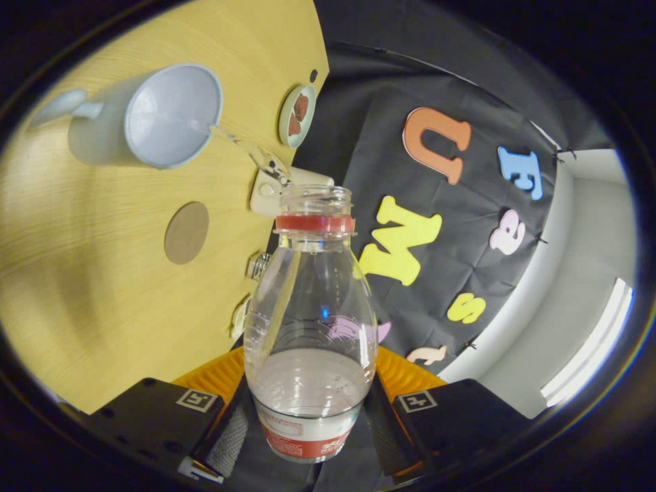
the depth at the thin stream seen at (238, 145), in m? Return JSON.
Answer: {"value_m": 0.324}
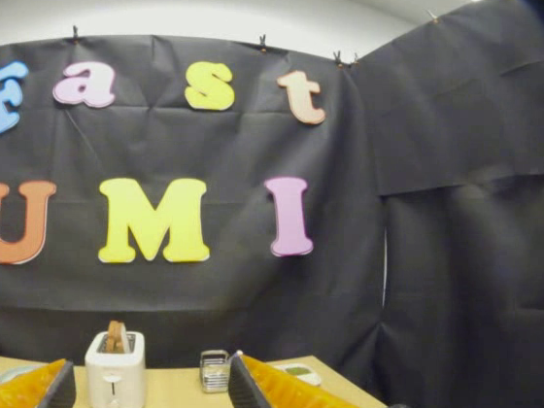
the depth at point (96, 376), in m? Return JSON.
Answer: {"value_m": 0.465}
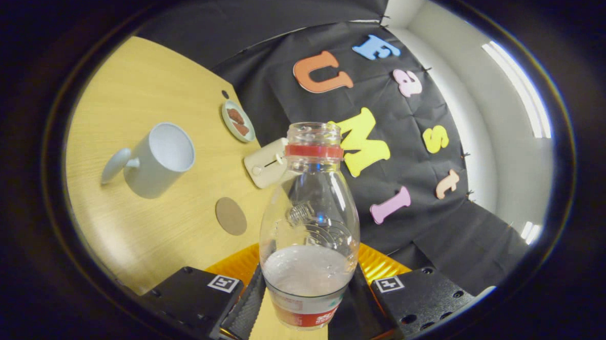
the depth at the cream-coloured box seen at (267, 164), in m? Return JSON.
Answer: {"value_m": 0.497}
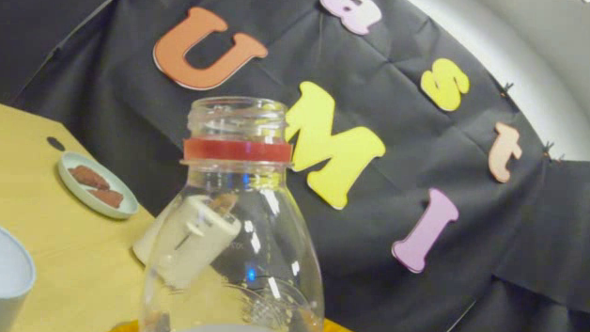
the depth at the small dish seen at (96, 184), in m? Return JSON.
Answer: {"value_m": 0.548}
